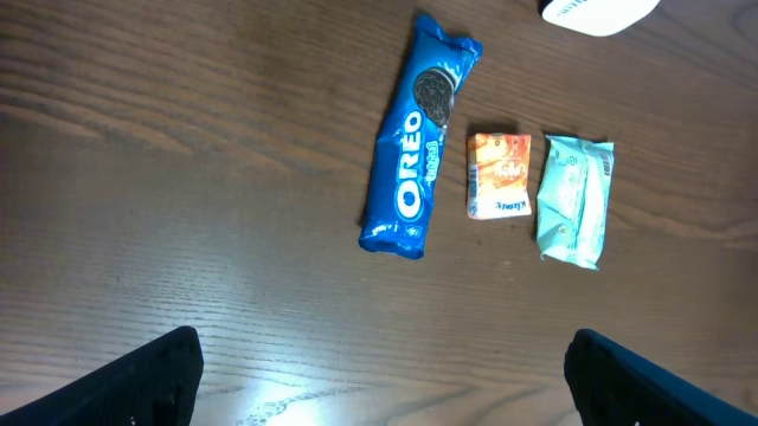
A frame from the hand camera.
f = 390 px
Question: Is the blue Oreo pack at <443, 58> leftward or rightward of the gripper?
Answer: Right.

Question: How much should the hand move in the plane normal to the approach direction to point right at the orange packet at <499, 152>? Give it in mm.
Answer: 101 millimetres right; 25 millimetres down.

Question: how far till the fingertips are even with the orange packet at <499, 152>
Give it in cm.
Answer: Roughly 25.0 centimetres.

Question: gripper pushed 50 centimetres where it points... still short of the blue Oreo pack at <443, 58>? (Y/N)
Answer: N.

